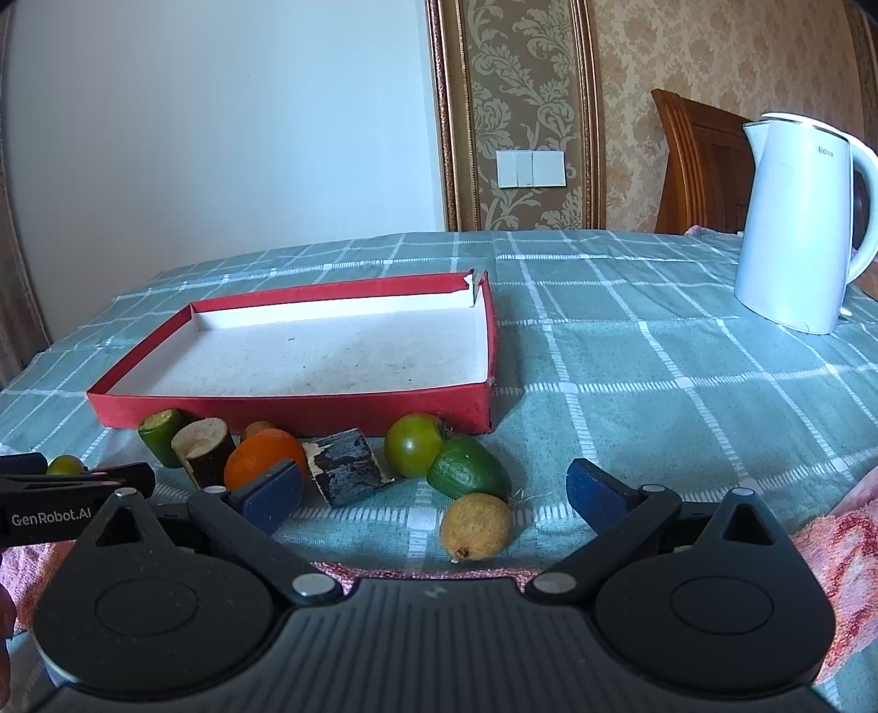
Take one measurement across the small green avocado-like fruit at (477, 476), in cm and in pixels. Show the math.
Real size ≈ 3.8 cm
Opposite edges: (438, 454), (510, 496)
Size in pixels = √((510 − 438)² + (496 − 454)²) = 83 px
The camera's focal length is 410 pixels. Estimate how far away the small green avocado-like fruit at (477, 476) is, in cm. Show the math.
Depth = focal length × real size / size in pixels = 410 × 3.8 / 83 = 18.8 cm
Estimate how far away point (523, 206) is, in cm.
90.5
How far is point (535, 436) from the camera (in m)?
0.229
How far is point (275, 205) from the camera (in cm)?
87.6
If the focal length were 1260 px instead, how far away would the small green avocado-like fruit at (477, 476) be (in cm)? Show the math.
Depth = focal length × real size / size in pixels = 1260 × 3.8 / 83 = 57.7 cm
